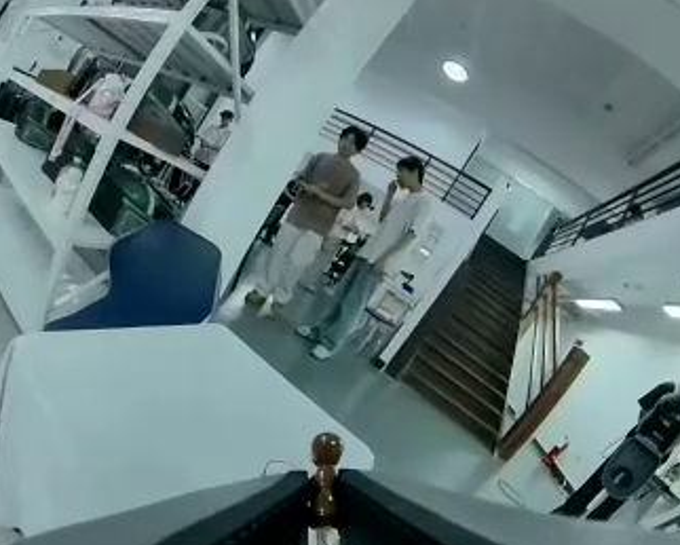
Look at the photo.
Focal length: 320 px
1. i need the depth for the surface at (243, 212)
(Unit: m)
approx. 1.325 meters
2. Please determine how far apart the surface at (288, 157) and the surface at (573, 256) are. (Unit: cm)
approx. 396.5 centimeters
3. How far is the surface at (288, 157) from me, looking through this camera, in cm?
approx. 135.2 centimeters
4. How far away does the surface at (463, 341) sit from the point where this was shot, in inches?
approx. 133.8 inches
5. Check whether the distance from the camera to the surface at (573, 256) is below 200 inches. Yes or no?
yes
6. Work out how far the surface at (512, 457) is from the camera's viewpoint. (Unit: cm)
approx. 246.6 centimeters
